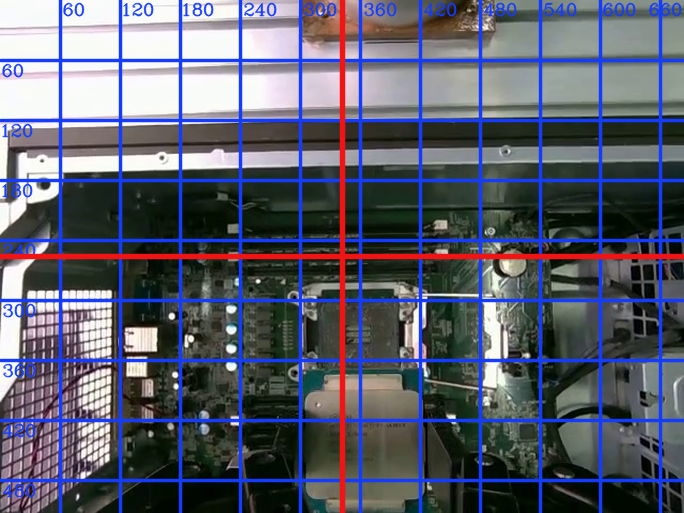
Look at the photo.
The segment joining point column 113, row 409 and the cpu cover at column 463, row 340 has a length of 24 cm.
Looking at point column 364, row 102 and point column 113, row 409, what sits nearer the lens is point column 113, row 409.
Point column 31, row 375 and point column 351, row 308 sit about 19 cm from each other.
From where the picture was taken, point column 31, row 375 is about 21 cm away.
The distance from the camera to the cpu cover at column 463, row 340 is 31 cm.
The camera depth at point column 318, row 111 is 34 cm.
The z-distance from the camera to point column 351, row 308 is 31 cm.
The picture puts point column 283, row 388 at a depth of 31 cm.
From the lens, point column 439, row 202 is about 30 cm away.
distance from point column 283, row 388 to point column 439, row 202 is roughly 18 cm
